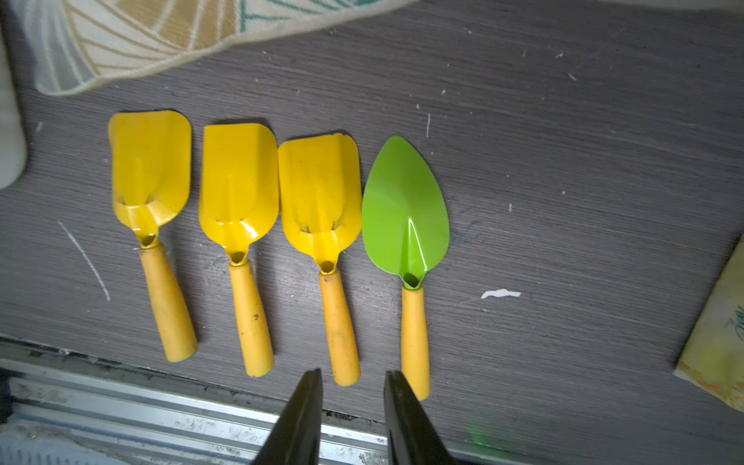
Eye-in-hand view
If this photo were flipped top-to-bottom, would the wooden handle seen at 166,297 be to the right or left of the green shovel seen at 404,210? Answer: Left
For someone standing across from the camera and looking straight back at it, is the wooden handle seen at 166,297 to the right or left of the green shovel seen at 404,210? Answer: Right
